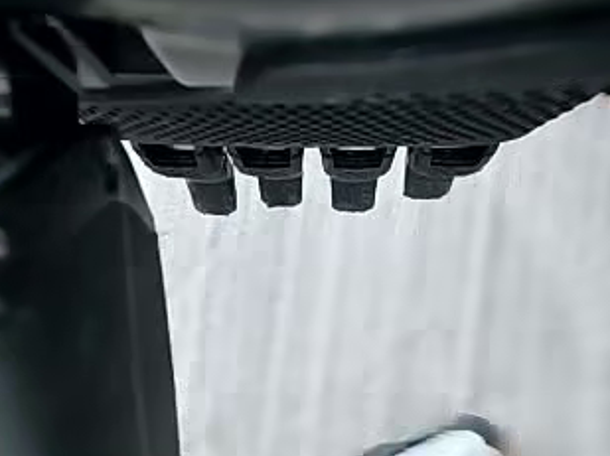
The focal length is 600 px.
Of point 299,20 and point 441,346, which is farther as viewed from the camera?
point 441,346

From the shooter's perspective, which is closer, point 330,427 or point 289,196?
point 289,196

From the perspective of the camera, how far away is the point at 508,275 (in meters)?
0.664

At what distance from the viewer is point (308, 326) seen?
720mm

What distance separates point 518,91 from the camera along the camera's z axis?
6.7cm

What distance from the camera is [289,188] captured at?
0.149m

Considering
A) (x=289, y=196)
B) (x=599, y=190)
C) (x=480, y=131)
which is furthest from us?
(x=599, y=190)

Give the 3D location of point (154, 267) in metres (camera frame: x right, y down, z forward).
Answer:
(-0.018, 0.005, 0.072)

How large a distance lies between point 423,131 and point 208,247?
720mm

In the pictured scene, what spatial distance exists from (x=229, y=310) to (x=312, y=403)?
16.0 centimetres

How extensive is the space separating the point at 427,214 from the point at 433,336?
144mm

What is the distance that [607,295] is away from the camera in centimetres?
62.7

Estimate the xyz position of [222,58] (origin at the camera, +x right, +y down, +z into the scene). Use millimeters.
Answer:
(-8, -17, 64)

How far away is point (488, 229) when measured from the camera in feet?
2.239

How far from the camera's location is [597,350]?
2.024 feet

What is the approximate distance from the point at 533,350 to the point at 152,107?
2.101 feet

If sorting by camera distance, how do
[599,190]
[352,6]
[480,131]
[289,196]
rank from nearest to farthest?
[352,6] < [480,131] < [289,196] < [599,190]

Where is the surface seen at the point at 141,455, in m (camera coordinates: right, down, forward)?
(-0.017, 0.024, 0.062)

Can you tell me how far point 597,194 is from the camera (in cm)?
65.6

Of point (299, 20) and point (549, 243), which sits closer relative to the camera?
point (299, 20)

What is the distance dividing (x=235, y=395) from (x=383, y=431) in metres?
0.190

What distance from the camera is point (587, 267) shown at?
2.103 feet

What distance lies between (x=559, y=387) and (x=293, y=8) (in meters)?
0.651
